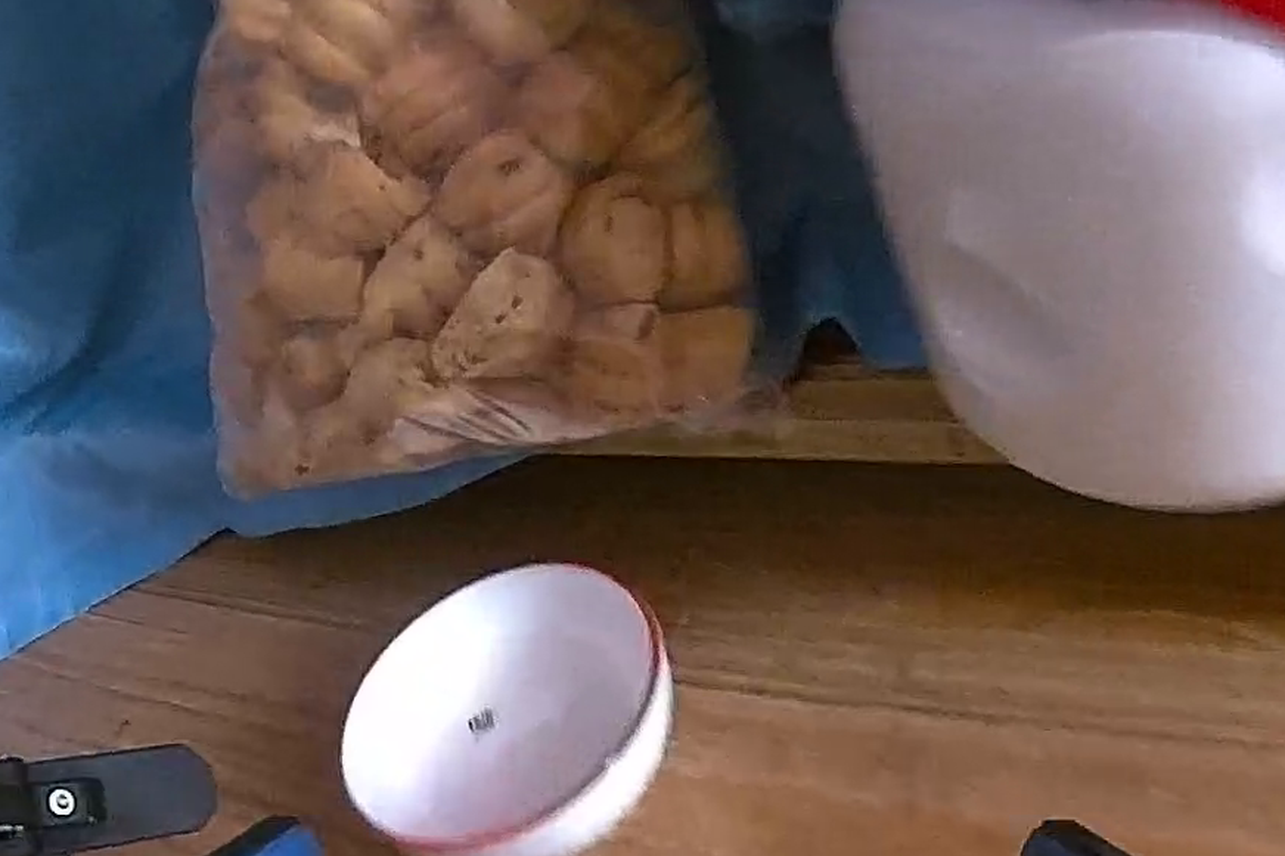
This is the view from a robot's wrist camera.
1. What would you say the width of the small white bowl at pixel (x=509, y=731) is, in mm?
Roughly 85mm.
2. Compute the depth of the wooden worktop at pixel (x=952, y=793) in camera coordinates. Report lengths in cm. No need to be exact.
24cm, roughly.
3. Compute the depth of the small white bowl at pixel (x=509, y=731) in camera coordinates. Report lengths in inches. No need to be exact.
Its depth is about 12in.
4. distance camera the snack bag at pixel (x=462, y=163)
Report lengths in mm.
It's 220mm away.
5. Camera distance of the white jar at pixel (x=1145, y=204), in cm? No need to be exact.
It's 14cm away.
